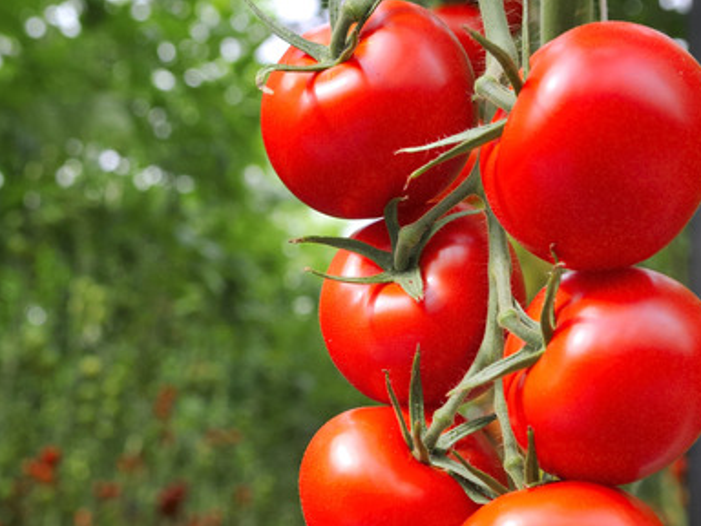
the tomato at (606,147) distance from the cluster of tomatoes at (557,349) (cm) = 6
